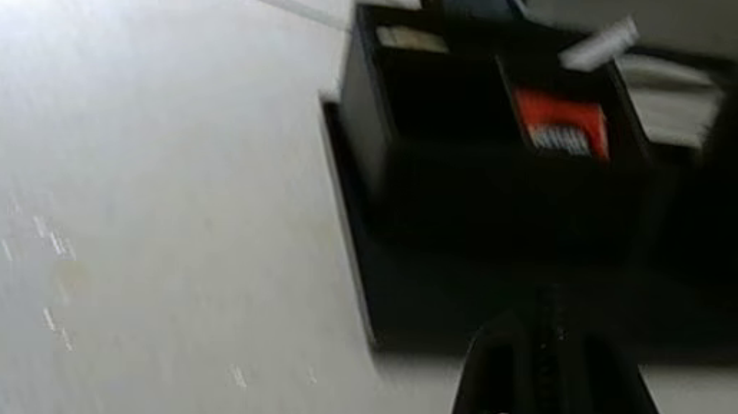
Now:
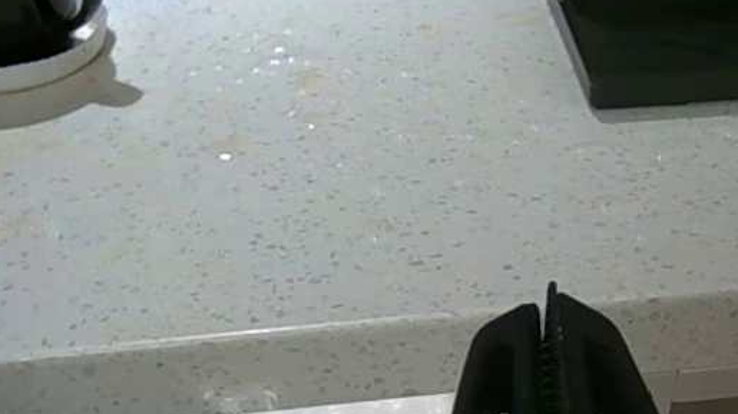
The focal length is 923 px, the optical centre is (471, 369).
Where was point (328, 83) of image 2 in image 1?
[94, 284]
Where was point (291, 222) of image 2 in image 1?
out of view
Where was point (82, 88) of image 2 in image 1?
out of view
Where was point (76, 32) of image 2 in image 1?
out of view
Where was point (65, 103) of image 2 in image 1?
out of view
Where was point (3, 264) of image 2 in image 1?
out of view
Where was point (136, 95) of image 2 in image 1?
out of view
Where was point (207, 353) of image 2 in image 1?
out of view
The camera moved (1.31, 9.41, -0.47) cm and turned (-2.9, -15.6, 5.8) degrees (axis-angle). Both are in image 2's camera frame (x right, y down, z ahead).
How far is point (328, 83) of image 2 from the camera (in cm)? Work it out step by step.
Match in image 1: (94, 284)
Lens distortion: small
With the camera's turn undone = (94, 284) rotated by (2.9, 15.6, -5.8) degrees = (354, 268)
Disparity in y = 268 - 83 = 185 px
Pixels from centre = 268 - 369 = -101 px
Depth = (focal length * move down - pixels from centre * move ahead) / disparity = (923 * 9.41 - (-101) * (-0.47)) / 185 = (8685.43 - 47.47) / 185 = 8637.96 / 185 = 46.7 cm
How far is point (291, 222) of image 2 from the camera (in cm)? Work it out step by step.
Match in image 1: out of view, so can't triangulate
Estimated depth ~ 37.5 cm
